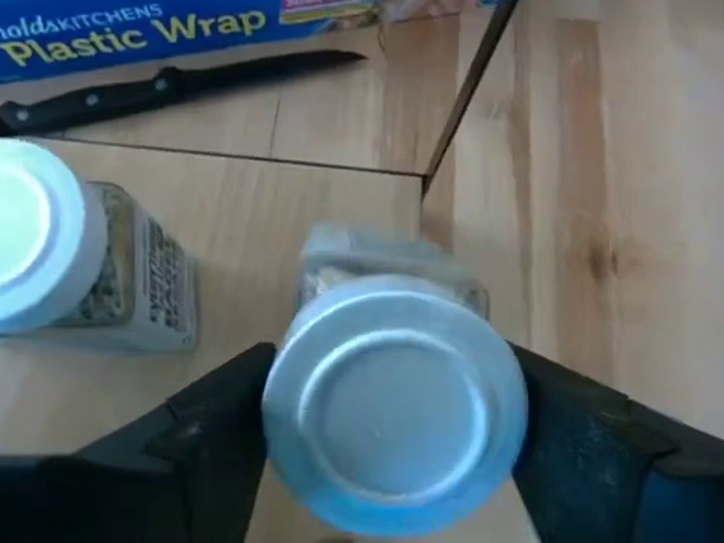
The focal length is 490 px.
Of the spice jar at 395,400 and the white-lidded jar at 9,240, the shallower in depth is the spice jar.
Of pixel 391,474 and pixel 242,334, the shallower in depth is pixel 391,474.
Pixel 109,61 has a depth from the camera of 11 in.
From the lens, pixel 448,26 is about 12 in away.
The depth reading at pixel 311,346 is 3 in.
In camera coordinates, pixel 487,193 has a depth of 11 in.
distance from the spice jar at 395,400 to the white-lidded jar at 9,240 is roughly 4 in
